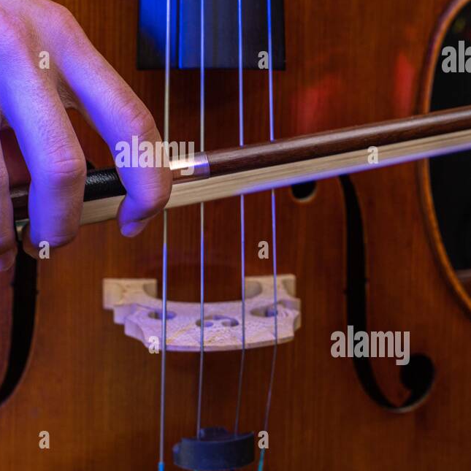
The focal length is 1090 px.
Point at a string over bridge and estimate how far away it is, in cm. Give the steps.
Position in the image: (216, 317)
Endpoints: (104, 309), (299, 319)
Size in the image = √((299 − 104)² + (319 − 309)²) = 195 px
Actual size ≈ 9.0 cm
Distance from the camera = focal length × actual size / size in the image = 1090 × 9.0 / 195 = 50.3 cm
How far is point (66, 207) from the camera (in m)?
0.404
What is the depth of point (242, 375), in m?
0.514
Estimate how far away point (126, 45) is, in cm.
51.2
